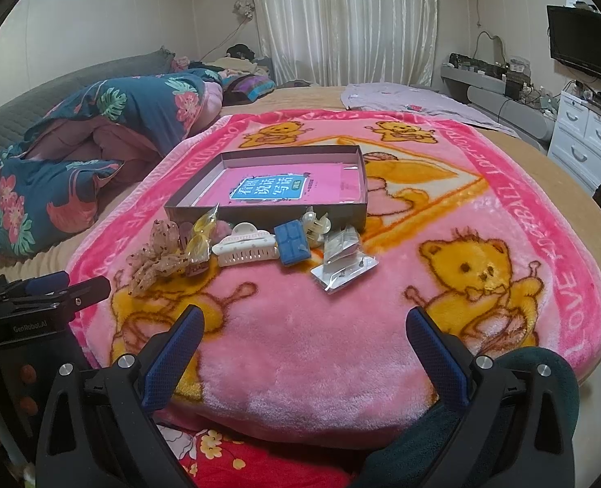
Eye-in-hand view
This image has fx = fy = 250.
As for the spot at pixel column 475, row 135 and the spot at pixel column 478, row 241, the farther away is the spot at pixel column 475, row 135.
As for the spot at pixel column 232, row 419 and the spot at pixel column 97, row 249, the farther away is the spot at pixel column 97, row 249.
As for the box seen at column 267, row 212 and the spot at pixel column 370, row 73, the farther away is the spot at pixel column 370, row 73.
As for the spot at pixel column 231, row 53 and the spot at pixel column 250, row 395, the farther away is the spot at pixel column 231, row 53.
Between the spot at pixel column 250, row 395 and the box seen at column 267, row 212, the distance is 214mm.
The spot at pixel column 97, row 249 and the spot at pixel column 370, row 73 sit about 2907mm from each other.
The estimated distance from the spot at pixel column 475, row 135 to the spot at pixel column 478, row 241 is 583mm.
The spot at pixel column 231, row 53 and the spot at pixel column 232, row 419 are 2986mm apart.
